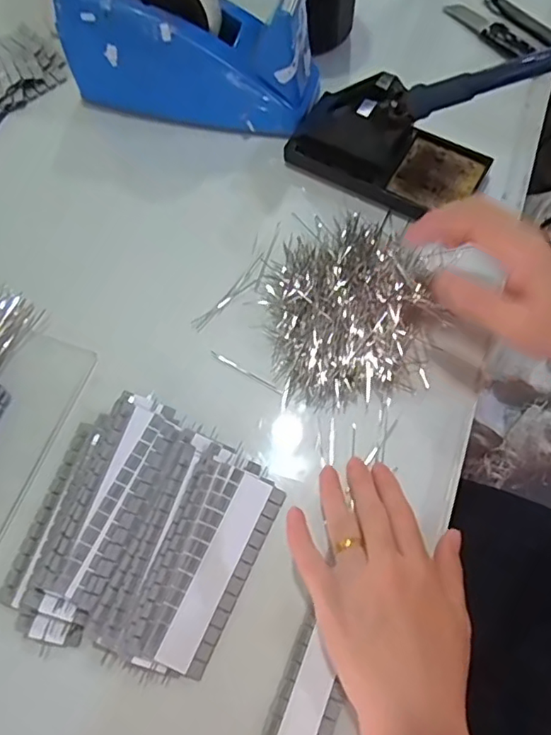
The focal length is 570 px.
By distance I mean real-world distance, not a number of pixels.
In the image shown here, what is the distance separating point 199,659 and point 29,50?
1.836ft

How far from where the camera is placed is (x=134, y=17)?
1.489 feet

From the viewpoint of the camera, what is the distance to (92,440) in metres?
0.40

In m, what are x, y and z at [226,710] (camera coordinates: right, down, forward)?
(-0.030, 0.214, 0.348)

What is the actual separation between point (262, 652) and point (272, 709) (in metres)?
0.04

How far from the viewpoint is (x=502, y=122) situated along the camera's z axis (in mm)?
502

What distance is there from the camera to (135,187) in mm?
505

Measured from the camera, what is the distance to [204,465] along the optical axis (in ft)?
1.26

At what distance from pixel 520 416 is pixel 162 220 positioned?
22.99 inches

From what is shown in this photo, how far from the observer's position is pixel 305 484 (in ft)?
1.27

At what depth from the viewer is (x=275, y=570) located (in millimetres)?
396

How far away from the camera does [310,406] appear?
1.342 ft

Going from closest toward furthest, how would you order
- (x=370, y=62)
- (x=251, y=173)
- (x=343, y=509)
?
(x=343, y=509) → (x=251, y=173) → (x=370, y=62)

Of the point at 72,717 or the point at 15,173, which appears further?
the point at 72,717

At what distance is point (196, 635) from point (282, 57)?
429 mm

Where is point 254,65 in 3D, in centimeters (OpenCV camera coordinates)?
(-1.6, -24.6, 46.8)

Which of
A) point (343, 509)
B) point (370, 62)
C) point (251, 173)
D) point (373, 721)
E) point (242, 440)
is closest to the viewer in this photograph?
point (373, 721)

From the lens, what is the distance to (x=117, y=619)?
347 millimetres

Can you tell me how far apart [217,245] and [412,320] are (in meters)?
0.17

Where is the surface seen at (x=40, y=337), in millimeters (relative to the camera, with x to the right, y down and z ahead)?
(-181, -23, 443)

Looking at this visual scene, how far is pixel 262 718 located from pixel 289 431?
0.18 m

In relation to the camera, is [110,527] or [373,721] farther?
[110,527]
